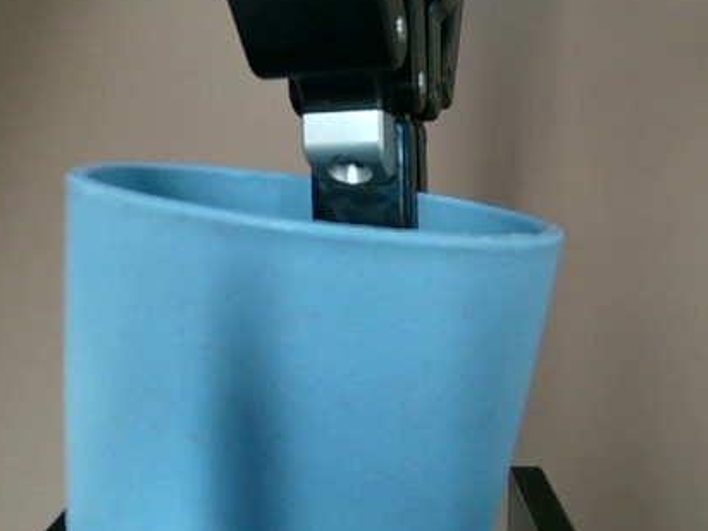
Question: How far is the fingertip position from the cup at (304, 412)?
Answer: Estimated at 73mm.

